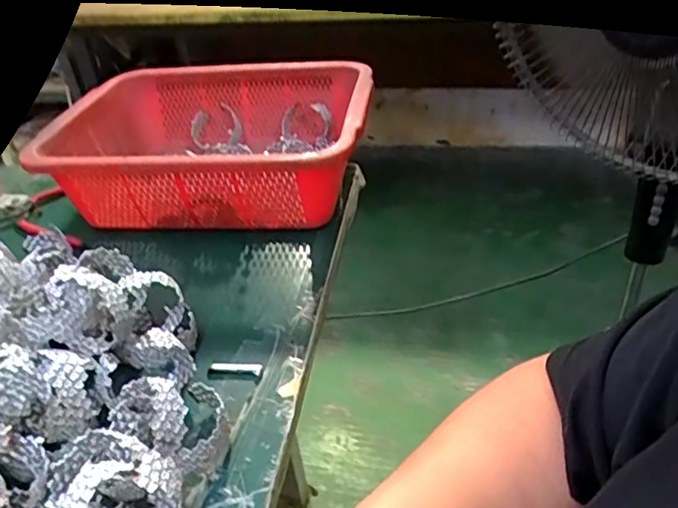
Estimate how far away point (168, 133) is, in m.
0.591
